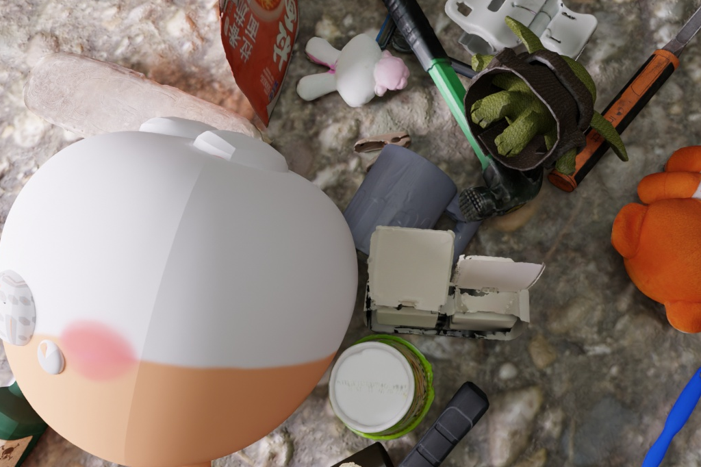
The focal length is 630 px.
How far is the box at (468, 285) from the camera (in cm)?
53.0
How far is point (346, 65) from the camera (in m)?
0.64
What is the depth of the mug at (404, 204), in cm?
60.5
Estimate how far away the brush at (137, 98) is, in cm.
64.7
